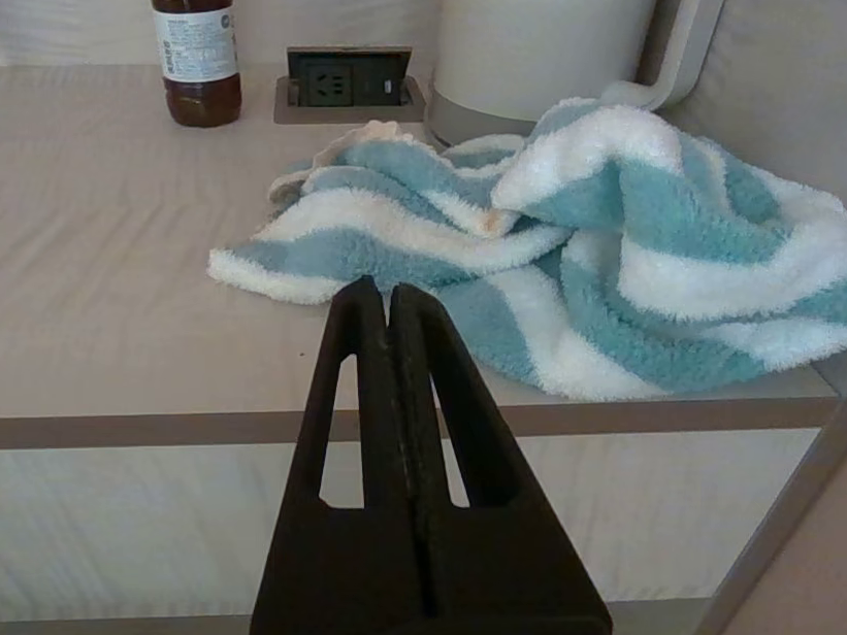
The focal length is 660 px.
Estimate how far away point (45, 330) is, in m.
0.34
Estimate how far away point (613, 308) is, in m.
0.29
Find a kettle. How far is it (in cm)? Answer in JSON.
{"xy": [545, 17], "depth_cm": 40.9}
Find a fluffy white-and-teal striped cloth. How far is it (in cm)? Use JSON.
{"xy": [646, 271], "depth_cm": 26.1}
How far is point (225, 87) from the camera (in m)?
0.55
